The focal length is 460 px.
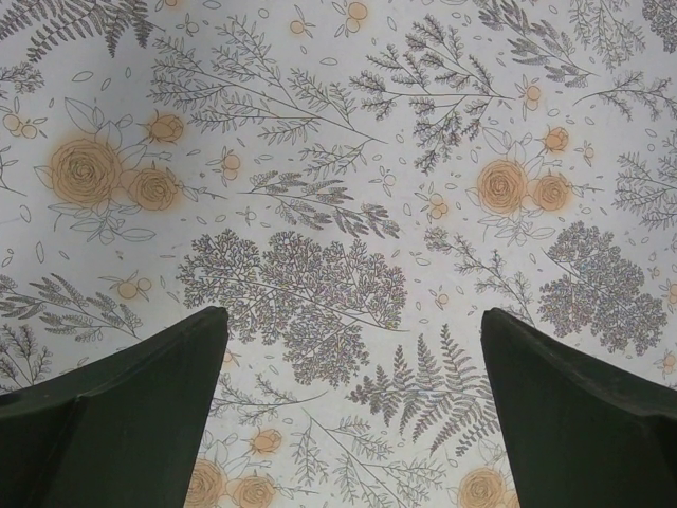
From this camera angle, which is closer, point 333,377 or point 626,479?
point 626,479

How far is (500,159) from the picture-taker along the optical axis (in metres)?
0.327

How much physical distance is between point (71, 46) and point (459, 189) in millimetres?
264

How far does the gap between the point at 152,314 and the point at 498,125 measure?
0.273 m

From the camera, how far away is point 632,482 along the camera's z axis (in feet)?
0.216

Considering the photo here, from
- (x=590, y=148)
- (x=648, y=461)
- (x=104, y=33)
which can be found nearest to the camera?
(x=648, y=461)

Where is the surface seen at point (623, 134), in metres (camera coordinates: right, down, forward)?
(0.221, -0.092, 0.339)

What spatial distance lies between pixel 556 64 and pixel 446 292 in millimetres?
187

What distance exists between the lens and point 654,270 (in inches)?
13.94

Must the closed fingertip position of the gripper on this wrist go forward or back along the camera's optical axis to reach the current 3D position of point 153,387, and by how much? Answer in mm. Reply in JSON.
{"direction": "back", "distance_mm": 50}

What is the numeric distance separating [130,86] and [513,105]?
25.9cm

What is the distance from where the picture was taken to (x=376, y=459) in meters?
0.334

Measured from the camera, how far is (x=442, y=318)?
0.331 m

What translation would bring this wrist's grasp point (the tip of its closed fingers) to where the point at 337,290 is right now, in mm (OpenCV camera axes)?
(-5, 4, 169)

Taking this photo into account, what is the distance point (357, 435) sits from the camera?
330 mm

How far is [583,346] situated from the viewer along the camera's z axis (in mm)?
351

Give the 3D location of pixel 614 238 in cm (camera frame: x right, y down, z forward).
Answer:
(21.7, -1.2, 34.6)

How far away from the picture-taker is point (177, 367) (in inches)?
4.36

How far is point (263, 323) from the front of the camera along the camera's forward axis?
313 millimetres

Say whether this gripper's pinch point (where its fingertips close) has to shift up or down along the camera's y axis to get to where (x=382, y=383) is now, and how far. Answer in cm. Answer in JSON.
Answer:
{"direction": "down", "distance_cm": 7.3}

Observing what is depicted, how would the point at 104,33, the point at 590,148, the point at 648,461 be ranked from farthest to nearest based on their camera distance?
the point at 590,148, the point at 104,33, the point at 648,461

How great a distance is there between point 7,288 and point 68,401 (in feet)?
0.874

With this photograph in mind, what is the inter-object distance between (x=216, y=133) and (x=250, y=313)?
0.394 ft

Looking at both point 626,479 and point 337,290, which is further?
point 337,290

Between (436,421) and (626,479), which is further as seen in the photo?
(436,421)

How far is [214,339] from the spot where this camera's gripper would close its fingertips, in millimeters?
44

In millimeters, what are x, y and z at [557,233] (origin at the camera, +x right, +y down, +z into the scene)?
(168, -16, 339)
